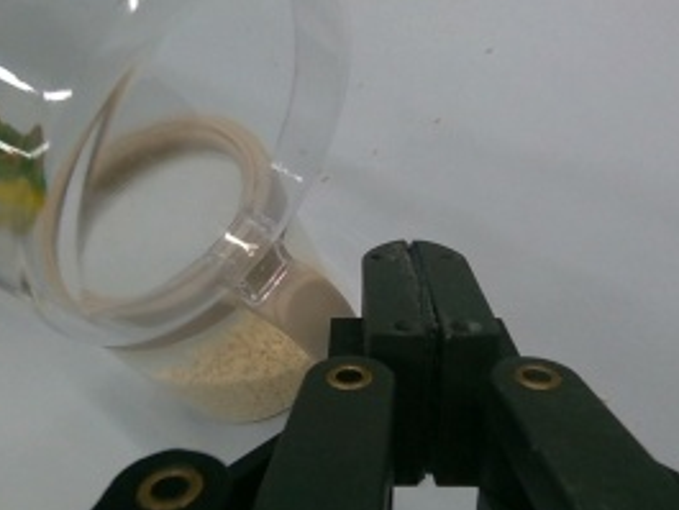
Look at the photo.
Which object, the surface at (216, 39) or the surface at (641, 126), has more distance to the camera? the surface at (216, 39)
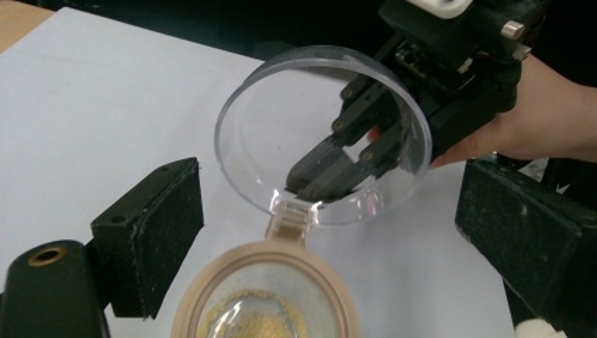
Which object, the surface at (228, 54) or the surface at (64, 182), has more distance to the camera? the surface at (228, 54)
